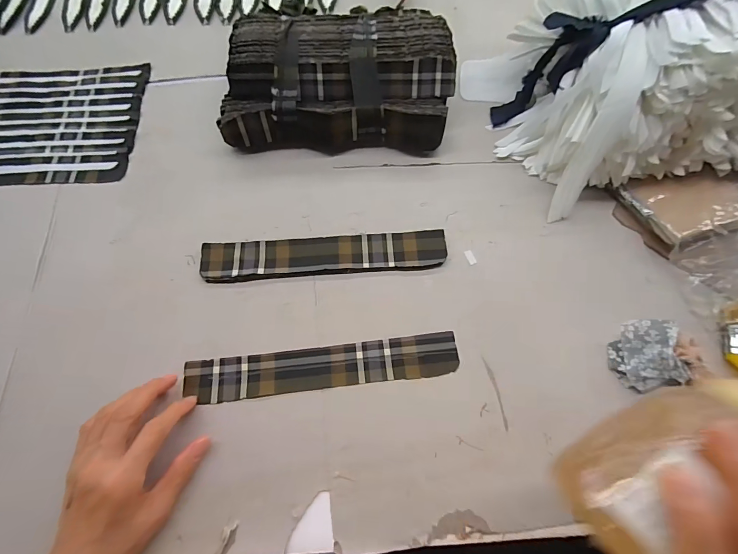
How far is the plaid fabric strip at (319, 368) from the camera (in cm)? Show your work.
Edge pixels: (183, 384), (457, 352)
True size ≈ 26.7 cm
Size in the image = √((457 - 183)² + (384 - 352)²) = 276 px
Focal length ≈ 370 px
Depth = focal length × true size / size in the image = 370 × 26.7 / 276 = 35.8 cm
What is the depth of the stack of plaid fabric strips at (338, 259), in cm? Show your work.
Edge pixels: (200, 264), (446, 250)
True size ≈ 26.7 cm
Size in the image = √((446 - 200)² + (264 - 250)²) = 246 px
Depth = focal length × true size / size in the image = 370 × 26.7 / 246 = 40.2 cm
